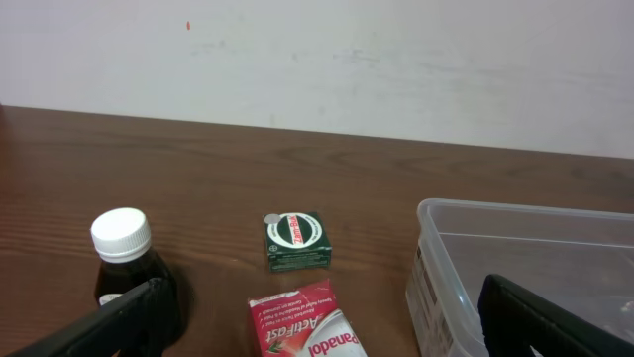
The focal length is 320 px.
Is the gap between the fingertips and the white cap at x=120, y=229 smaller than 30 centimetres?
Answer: yes
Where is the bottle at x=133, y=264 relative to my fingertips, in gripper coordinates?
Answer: 11.7 centimetres left, then 6.5 centimetres down, then 8.6 centimetres forward
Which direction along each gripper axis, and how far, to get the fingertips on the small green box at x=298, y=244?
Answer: 2.0 centimetres left, then 12.8 centimetres down, then 18.9 centimetres forward
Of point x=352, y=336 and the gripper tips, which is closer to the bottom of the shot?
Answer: point x=352, y=336
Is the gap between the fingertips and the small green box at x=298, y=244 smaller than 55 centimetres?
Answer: yes
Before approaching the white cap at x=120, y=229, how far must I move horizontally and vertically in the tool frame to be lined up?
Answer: 12.0 centimetres left, then 4.1 centimetres down
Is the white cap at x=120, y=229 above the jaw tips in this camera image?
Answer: yes
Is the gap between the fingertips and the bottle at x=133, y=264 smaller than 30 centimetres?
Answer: yes
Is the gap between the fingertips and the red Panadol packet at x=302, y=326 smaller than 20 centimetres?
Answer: yes
